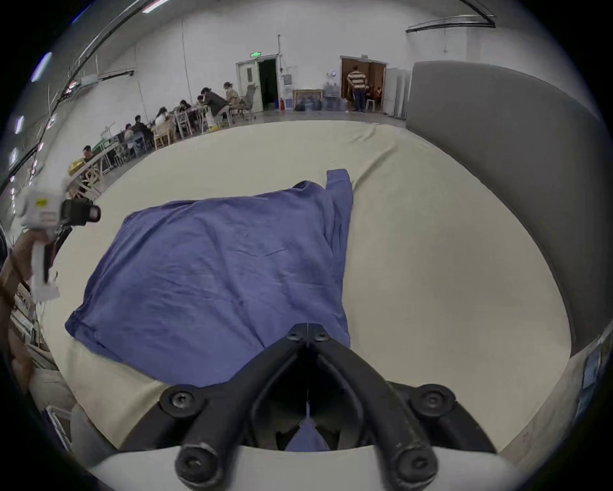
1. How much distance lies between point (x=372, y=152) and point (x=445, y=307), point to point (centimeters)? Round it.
53 cm
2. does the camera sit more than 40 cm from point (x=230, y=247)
No
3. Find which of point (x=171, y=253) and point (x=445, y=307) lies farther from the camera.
Point (x=171, y=253)
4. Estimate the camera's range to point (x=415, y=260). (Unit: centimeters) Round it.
24 cm
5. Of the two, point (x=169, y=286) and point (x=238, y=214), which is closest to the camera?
Point (x=169, y=286)
